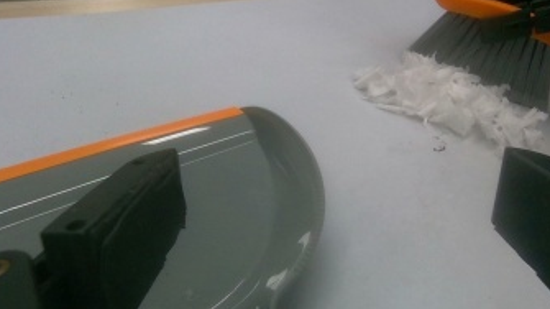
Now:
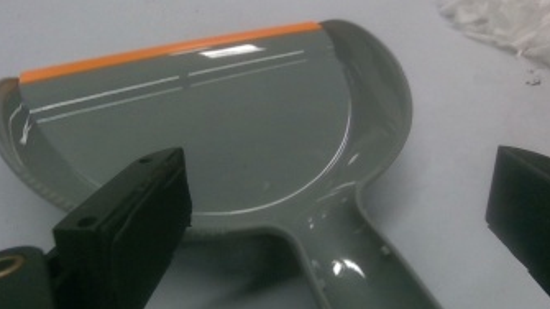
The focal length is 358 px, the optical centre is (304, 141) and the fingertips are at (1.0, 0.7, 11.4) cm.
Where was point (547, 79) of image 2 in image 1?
[450, 144]
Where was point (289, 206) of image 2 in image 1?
out of view
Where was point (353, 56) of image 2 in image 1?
[272, 141]
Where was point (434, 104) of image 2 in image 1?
[352, 181]
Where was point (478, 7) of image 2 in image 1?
[387, 81]
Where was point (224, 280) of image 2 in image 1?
out of view
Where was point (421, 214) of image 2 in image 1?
[343, 300]
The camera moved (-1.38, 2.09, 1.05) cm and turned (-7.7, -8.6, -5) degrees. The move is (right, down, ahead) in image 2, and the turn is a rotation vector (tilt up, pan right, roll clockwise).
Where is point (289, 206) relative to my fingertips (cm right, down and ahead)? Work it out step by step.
Same point in image 1: out of view, so can't triangulate
Depth ≈ 15.0 cm
Right of the camera = (x − centre x) × depth ÷ focal length = (289 − 304) × 15.0 ÷ 358 = -0.6 cm
Down from the camera = (y − centre y) × depth ÷ focal length = (206 − 141) × 15.0 ÷ 358 = 2.7 cm
Offset = (right, down, depth) − fingertips = (-0.6, 2.7, 15.0) − (1.0, 0.7, 11.4) = (-1.6, 2.0, 3.6) cm
Between the fingers? no
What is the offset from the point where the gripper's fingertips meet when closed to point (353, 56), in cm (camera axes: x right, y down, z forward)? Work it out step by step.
Same point in image 1: (272, 141)
Lens distortion: small
Without the rotation = (272, 141) rotated by (7.7, 8.6, 5) degrees = (328, 92)
Parallax in y = 92 − 56 = 36 px
Pixels from centre = 92 − 141 = -49 px
Depth = (focal length × move down − pixels from centre × move ahead) ÷ parallax = (358 × 2.09 − (-49) × 1.05) ÷ 36 = (748.22 − (-51.45)) ÷ 36 = 799.67 ÷ 36 = 22.2 cm
Right of the camera = (x − centre x) × depth ÷ focal length = (353 − 304) × 22.2 ÷ 358 = 3.0 cm
Down from the camera = (y − centre y) × depth ÷ focal length = (56 − 141) × 22.2 ÷ 358 = -5.3 cm
Offset = (right, down, depth) − fingertips = (3.0, -5.3, 22.2) − (1.0, 0.7, 11.4) = (2.0, -6.0, 10.8) cm
Between the fingers? no
